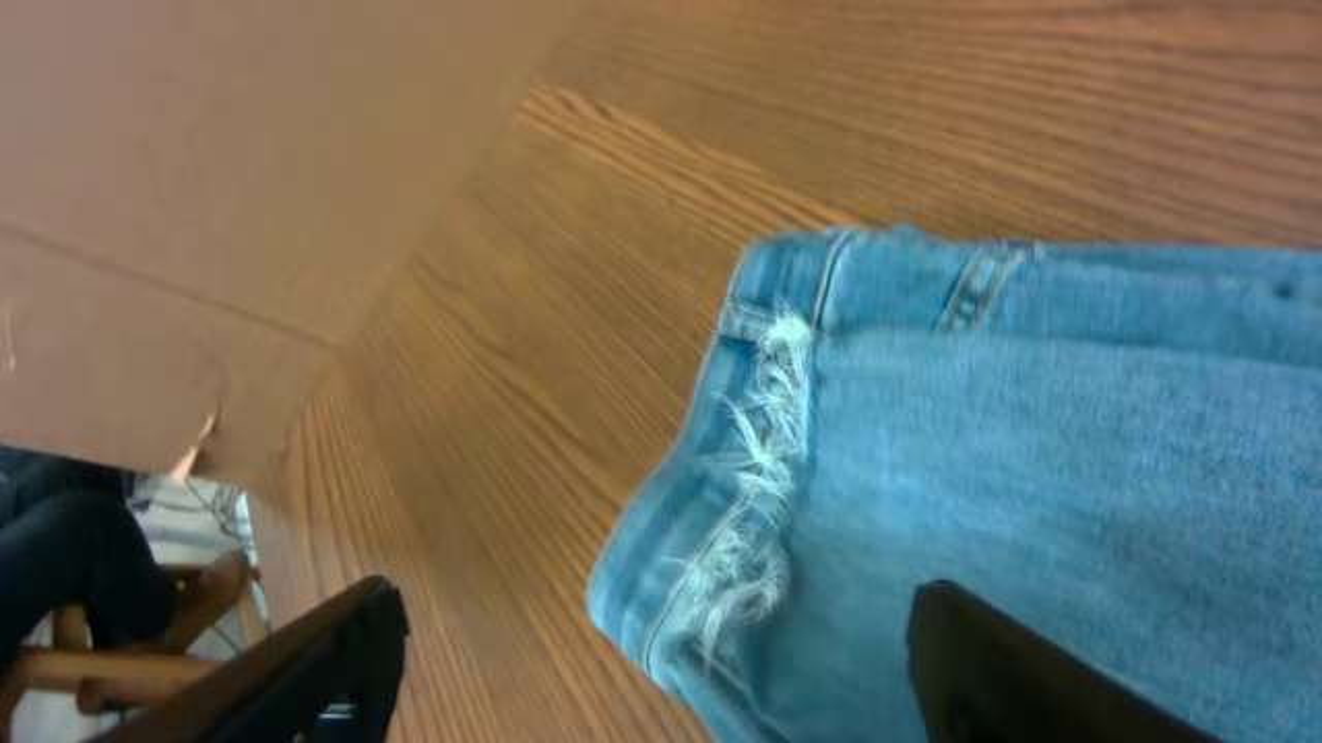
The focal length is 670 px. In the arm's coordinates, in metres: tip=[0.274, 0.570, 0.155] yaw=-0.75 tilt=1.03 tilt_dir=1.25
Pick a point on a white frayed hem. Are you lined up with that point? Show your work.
White frayed hem: pixel (754, 475)
Going straight down, the gripper lands at: (944, 665)
Gap right in the picture ≈ -0.047 m
Gap up in the picture ≈ 0.063 m
Picture right, in the arm's axes = (cos(yaw), sin(yaw)) = (cos(-0.75), sin(-0.75)) = (0.732, -0.682)
Picture up, in the arm's axes = (-sin(yaw), cos(yaw)) = (0.682, 0.732)
Move = gap right · picture right + gap up · picture up = -0.047 · (0.732, -0.682) + 0.063 · (0.682, 0.732) = (0.009, 0.078) m
Target = tip + move = (0.274, 0.570) + (0.009, 0.078) = (0.283, 0.648) m
Length of the move = √(0.009² + 0.078²) = 0.079 m
Lined up (within 0.02 m)? 0.079 ≥ 0.02, so no
